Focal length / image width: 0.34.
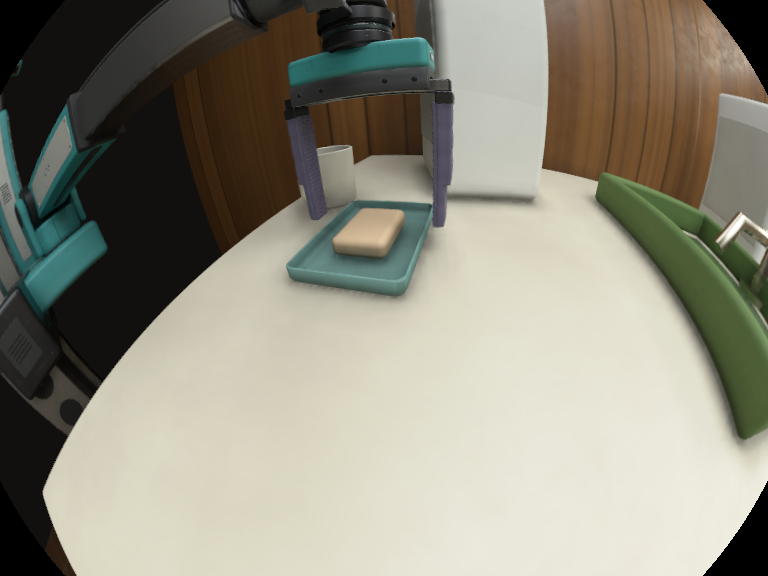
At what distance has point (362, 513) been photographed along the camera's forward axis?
93mm

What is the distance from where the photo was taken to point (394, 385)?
153mm

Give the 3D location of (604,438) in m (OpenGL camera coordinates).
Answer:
(0.136, -0.093, -0.099)

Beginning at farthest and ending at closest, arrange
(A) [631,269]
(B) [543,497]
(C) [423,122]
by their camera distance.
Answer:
(C) [423,122], (A) [631,269], (B) [543,497]

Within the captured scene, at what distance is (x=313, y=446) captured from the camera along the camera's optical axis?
0.404 ft

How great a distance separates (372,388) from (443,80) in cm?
23.4

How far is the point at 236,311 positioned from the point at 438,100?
258mm

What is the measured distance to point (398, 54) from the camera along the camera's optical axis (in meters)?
0.143

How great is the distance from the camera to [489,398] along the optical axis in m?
0.139

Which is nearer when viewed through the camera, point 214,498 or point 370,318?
point 214,498

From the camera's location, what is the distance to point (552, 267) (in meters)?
0.235

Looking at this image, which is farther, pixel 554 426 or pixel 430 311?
pixel 430 311

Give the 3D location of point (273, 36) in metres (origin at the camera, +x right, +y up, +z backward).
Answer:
(-0.417, 0.949, -0.580)

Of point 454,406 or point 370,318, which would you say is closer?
point 454,406

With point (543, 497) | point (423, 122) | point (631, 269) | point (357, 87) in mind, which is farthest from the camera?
point (423, 122)

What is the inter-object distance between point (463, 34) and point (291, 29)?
812 millimetres

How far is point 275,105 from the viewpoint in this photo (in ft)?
2.557

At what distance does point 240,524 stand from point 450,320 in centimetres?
19.7

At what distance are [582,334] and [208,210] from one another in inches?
66.78

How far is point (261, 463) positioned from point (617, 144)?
1084mm

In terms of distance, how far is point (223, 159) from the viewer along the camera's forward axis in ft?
3.277

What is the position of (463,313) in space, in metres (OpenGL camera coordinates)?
(0.063, -0.020, -0.197)

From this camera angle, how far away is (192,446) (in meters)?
0.114
